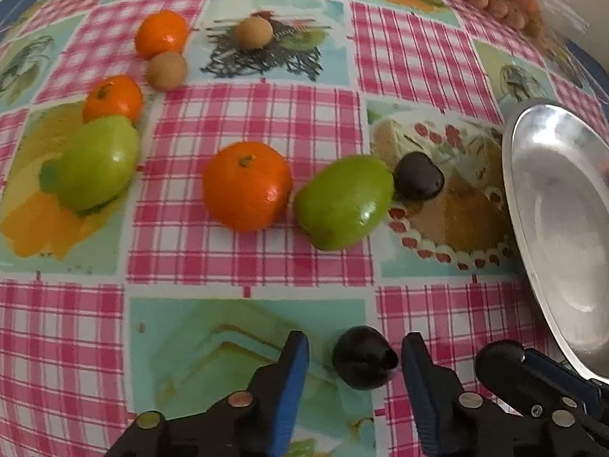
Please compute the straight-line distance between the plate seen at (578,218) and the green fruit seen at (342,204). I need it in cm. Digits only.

22.4

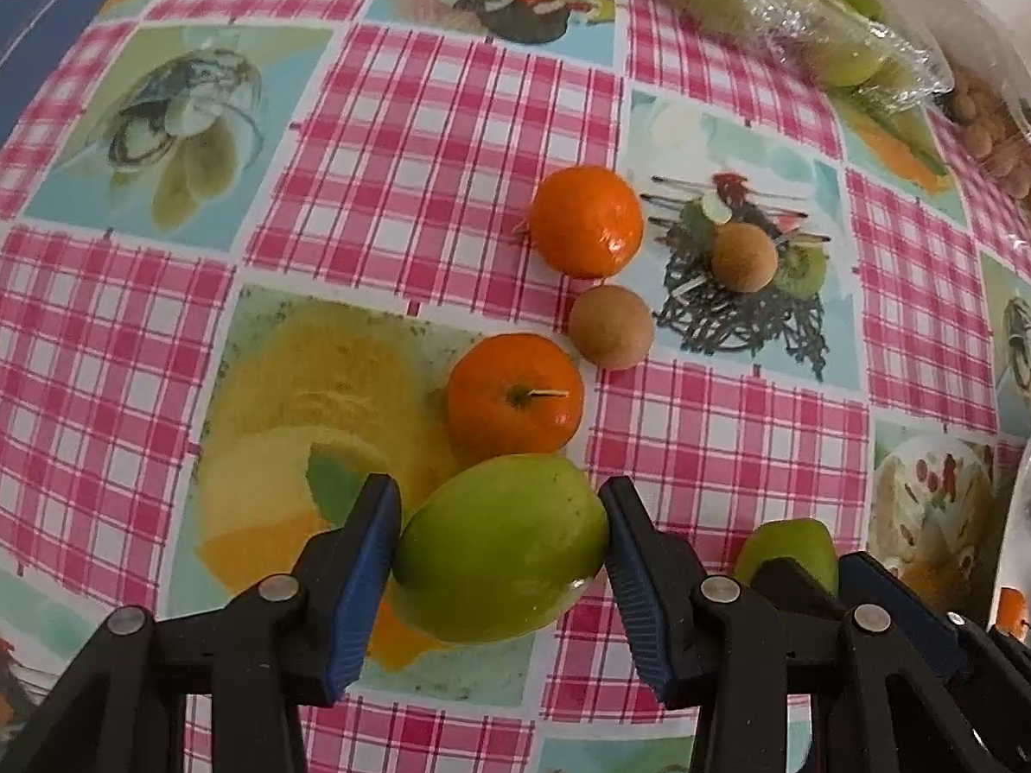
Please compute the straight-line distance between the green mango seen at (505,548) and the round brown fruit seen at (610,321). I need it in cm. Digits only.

7.9

